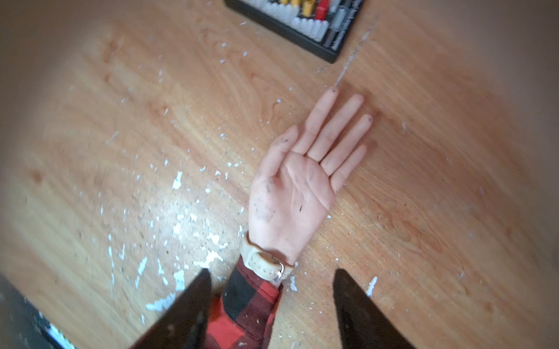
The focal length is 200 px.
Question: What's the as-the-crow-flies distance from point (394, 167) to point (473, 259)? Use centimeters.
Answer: Close to 13.3 centimeters.

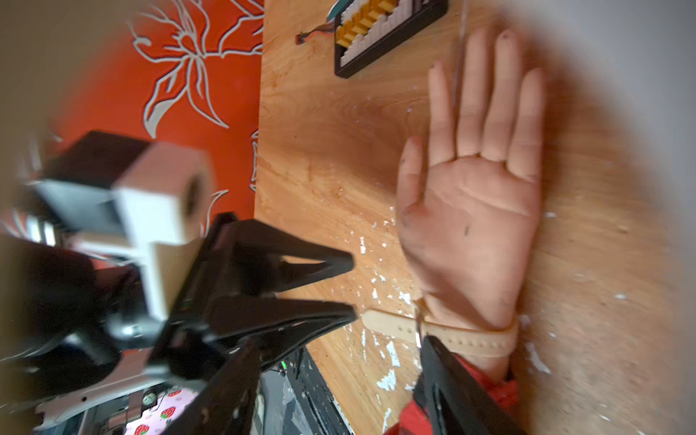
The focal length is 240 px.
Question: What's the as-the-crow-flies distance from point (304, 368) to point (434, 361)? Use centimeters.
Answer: Close to 43.8 centimeters.

